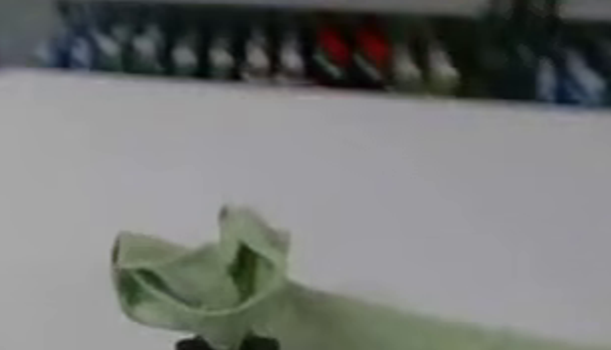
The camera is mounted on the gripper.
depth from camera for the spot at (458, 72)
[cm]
136.5 centimetres from the camera.
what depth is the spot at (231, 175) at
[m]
0.442 metres.
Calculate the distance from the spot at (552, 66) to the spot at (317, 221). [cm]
My estimate is 110.6 centimetres.
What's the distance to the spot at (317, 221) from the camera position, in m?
I'd say 0.407 metres.
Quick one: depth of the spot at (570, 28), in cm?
It's about 147.9 centimetres away.
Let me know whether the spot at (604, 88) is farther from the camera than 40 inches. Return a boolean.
true
